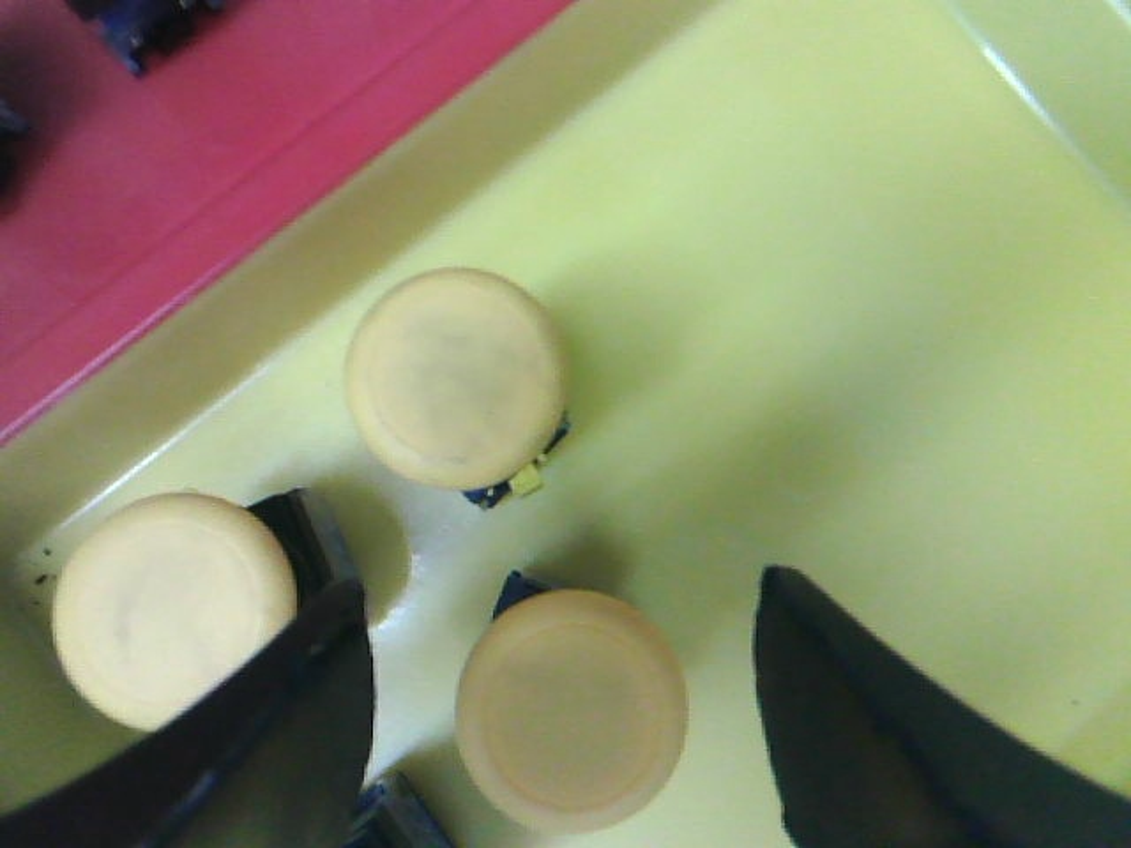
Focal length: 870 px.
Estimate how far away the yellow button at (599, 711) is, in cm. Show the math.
Physical size ≈ 3.8 cm
Endpoints: (456, 711), (686, 711)
Apparent size = 686 - 456 = 230 px
Depth = focal length × physical size / apparent size = 870 × 3.8 / 230 = 14.4 cm
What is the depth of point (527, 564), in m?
0.218
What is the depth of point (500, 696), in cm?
14.3
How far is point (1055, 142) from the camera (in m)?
0.234
